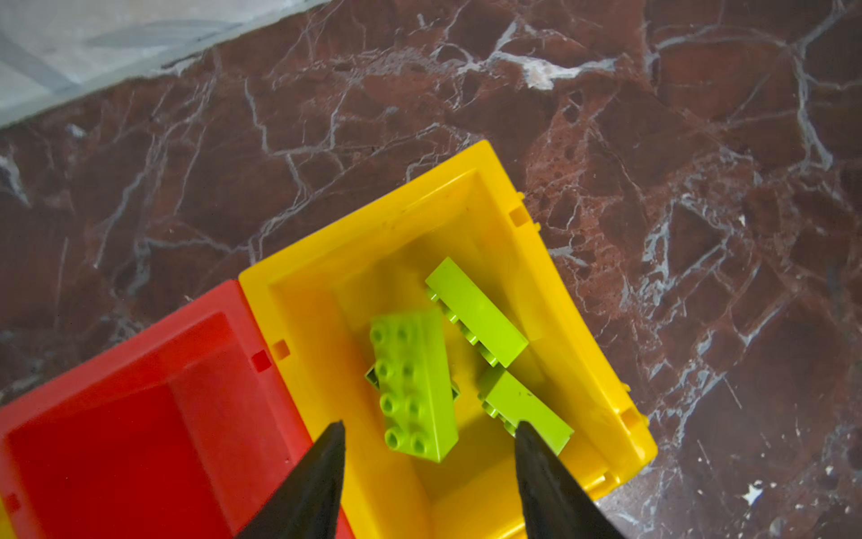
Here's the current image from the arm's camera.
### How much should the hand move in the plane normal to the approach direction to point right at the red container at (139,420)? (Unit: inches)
Left by 6.6 inches and down by 2.6 inches.

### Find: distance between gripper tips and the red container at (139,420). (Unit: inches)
7.5 inches.

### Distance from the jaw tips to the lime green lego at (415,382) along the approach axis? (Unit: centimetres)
5.2 centimetres.

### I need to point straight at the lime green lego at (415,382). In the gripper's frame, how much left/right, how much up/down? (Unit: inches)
Left by 0.2 inches and down by 1.2 inches.

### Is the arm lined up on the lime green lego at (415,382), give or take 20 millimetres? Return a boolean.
False

